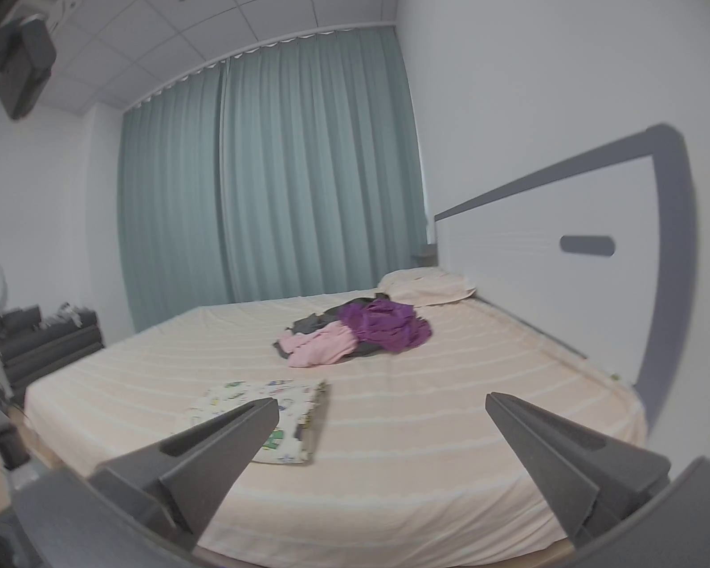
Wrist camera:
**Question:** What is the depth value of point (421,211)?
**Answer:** about 1.84 m

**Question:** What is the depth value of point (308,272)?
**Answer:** about 1.94 m

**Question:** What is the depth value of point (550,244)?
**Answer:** about 0.45 m

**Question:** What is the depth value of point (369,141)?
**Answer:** about 1.76 m

